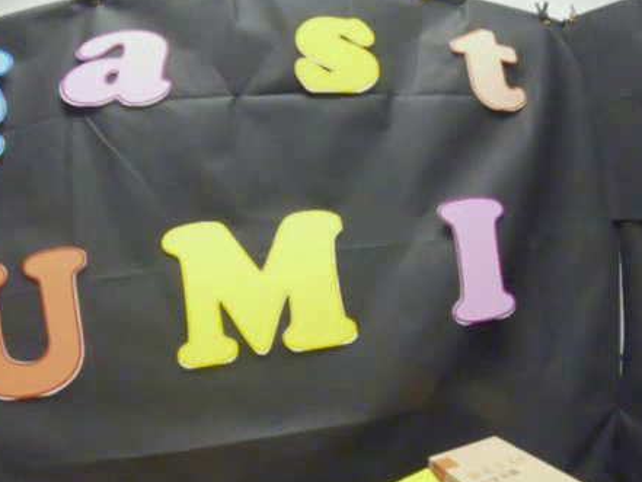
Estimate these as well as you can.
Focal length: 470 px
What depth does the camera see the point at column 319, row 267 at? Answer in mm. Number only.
899

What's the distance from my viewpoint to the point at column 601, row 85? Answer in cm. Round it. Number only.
105

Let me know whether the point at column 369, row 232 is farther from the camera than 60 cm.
Yes.

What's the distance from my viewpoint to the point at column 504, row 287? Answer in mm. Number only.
980

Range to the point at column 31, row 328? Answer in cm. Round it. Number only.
76

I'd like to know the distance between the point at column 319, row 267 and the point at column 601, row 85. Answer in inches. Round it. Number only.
38

